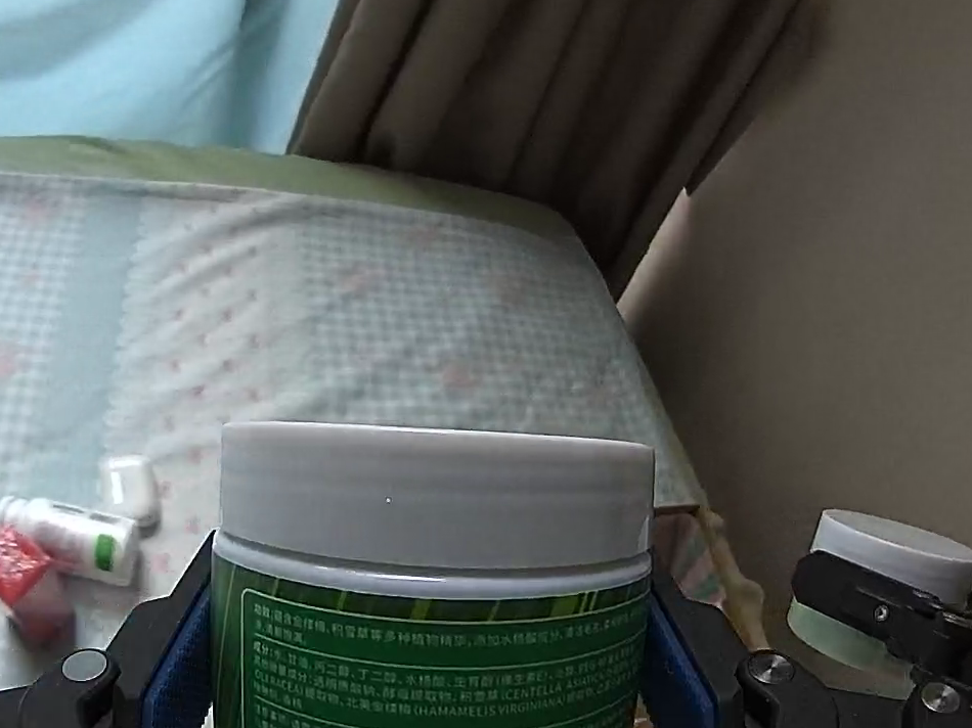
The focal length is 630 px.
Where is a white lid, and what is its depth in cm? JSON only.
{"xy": [329, 491], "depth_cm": 7.9}
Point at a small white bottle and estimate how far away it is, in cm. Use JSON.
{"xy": [85, 542], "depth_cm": 37.1}
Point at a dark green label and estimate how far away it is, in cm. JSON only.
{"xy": [381, 718], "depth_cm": 7.4}
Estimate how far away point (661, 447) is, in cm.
61.9
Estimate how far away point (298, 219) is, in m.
0.675
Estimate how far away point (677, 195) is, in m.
0.843
